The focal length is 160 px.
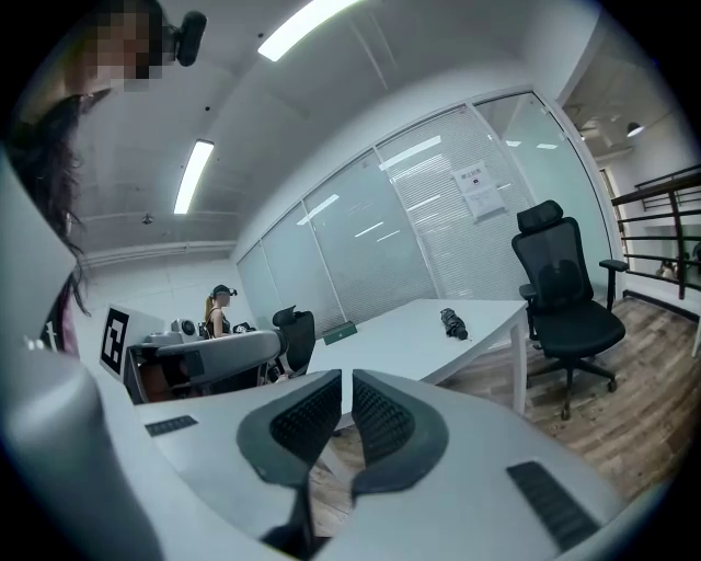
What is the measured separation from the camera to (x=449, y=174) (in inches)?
46.06

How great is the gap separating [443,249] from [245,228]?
9.728 ft

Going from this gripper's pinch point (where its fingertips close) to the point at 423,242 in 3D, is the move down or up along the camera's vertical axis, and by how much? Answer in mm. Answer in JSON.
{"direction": "up", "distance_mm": 402}

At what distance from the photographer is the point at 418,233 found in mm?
1403

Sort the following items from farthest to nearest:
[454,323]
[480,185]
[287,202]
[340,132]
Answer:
[287,202], [340,132], [480,185], [454,323]

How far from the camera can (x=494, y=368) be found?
3.290ft

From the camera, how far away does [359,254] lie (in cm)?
170.5

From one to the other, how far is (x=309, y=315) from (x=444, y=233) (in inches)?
53.38

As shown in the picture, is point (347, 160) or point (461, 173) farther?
point (347, 160)

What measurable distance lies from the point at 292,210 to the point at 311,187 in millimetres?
407

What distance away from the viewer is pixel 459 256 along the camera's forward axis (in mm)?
1273

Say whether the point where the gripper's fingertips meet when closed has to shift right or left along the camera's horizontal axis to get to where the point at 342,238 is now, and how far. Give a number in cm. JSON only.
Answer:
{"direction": "left", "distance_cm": 8.4}

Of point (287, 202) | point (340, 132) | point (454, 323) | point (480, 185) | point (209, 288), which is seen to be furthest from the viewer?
point (209, 288)

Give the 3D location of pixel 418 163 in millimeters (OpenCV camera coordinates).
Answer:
(625, -1078, 1269)

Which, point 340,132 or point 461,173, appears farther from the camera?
point 340,132

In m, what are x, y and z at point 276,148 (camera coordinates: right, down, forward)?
(-1.099, -1.975, 1.949)

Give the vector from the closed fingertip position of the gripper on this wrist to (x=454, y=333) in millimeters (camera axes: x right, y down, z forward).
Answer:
(392, 142, 438)

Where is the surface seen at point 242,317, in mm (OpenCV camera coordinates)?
(-2001, 664, 2721)

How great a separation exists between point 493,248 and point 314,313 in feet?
6.76

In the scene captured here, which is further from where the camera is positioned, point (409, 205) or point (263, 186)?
point (263, 186)

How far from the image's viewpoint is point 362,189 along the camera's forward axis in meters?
1.57

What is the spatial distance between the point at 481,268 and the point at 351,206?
1.38 m

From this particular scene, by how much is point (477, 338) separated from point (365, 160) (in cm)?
179.2

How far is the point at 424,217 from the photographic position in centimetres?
135.2

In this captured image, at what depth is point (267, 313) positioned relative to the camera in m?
2.61

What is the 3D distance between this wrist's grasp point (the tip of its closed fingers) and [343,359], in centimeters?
72.3

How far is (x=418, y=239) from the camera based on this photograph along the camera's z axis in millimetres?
1409
